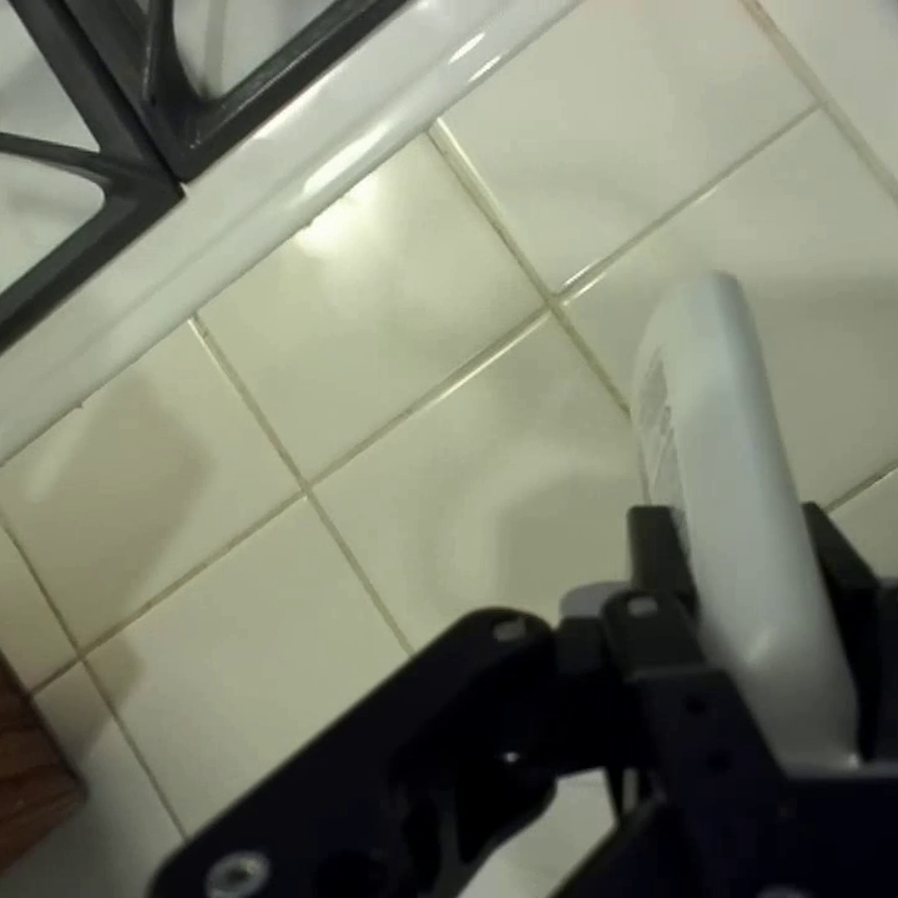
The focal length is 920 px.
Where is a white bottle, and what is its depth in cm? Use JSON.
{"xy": [715, 472], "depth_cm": 15.8}
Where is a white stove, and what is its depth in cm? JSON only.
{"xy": [5, 207], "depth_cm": 39.1}
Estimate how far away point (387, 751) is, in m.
0.10
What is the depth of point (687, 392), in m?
0.17
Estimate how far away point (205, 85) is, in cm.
37.1
